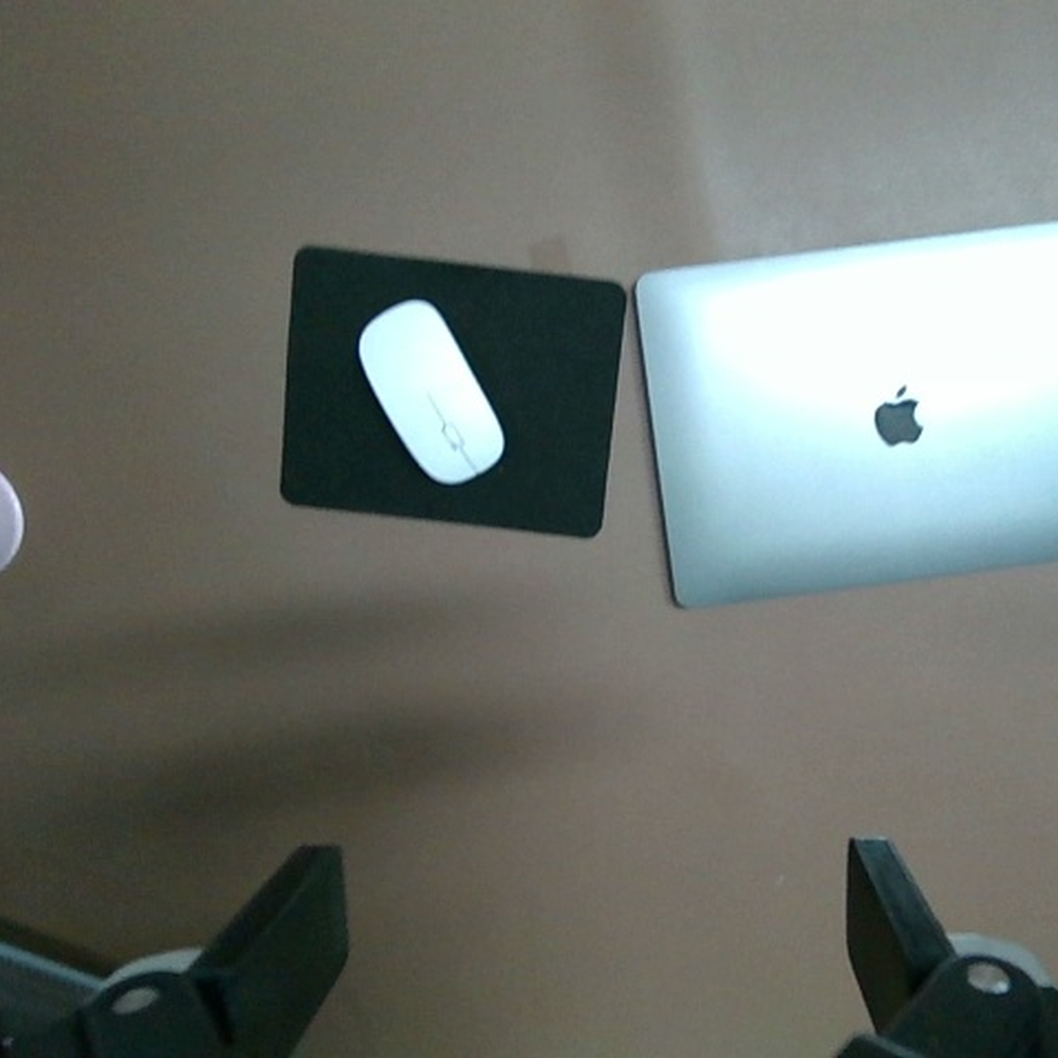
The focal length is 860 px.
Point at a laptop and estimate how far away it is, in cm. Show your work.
Location: (884, 413)
Opposite edges: (876, 246), (917, 576)
Size in the image = sqrt((917 - 876)^2 + (576 - 246)^2) = 333 px
True size: about 20.9 cm
Distance = focal length * true size / size in the image = 860 * 20.9 / 333 = 54.0 cm
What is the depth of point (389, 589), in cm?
55.3
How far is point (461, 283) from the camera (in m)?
0.53
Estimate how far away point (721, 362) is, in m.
0.53
